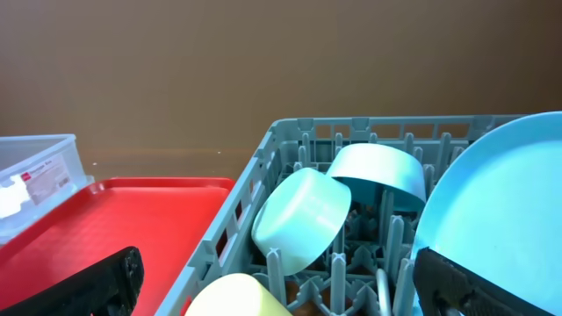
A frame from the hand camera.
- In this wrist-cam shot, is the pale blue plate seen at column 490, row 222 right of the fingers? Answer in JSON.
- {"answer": true}
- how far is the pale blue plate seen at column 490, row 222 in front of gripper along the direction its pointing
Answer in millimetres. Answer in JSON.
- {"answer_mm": 94}
